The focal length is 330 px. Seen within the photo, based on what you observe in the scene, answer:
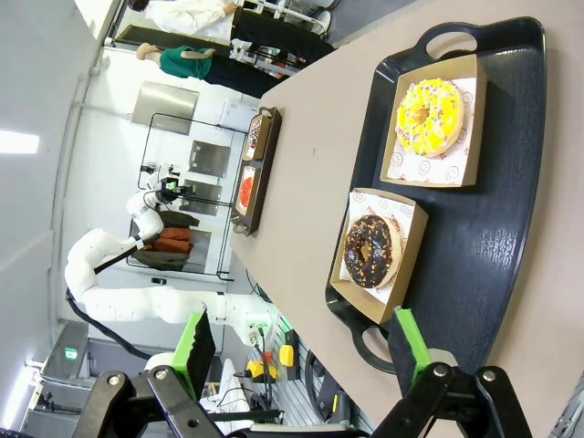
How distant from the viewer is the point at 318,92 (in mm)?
716

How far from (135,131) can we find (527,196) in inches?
176.34

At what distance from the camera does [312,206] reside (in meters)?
0.654

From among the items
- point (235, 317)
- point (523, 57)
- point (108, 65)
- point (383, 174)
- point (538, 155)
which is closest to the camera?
point (538, 155)

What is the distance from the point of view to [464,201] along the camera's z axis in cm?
31.4

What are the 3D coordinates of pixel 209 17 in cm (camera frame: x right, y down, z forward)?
(-57.8, -145.1, 192.8)

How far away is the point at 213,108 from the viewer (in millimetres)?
4301

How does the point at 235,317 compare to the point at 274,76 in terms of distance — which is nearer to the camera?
the point at 235,317

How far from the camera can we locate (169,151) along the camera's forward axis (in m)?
4.124

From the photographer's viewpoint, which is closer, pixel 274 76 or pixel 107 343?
pixel 274 76

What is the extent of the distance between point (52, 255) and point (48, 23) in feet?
8.801

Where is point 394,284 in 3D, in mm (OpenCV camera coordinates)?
(114, 64, 356)

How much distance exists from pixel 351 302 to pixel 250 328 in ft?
2.430

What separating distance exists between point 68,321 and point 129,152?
8.015 feet

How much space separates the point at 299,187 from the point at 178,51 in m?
2.457

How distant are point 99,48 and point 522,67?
4.817m

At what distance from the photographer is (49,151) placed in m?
2.847

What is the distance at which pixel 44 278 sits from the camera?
307.2 cm

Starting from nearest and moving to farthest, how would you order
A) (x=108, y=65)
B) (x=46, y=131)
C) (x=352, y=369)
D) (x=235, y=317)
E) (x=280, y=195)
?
1. (x=352, y=369)
2. (x=280, y=195)
3. (x=235, y=317)
4. (x=46, y=131)
5. (x=108, y=65)

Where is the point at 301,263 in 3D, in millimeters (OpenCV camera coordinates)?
(17, 71, 657)

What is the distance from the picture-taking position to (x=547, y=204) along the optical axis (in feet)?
0.746

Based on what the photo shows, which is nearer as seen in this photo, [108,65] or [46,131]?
[46,131]

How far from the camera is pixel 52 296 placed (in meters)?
3.365
